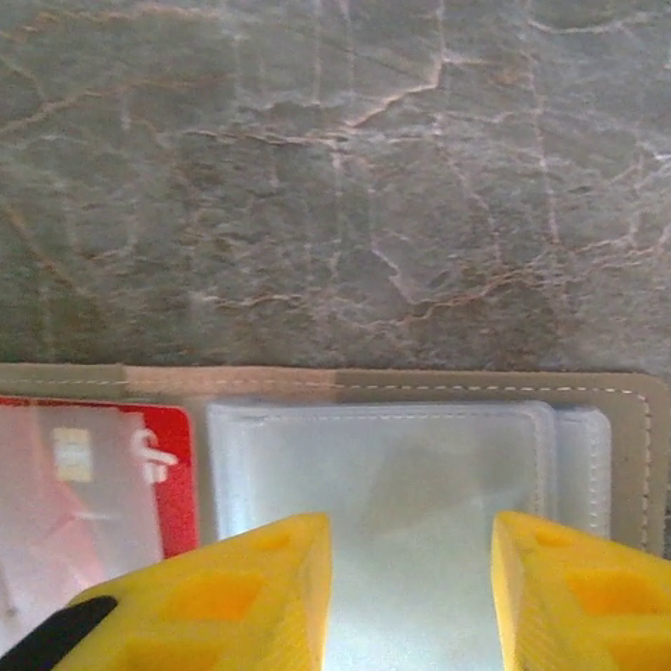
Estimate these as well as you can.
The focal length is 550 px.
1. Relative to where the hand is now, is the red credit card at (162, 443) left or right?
I'd say left.
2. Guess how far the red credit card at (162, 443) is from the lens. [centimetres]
I'd estimate 10.5 cm.
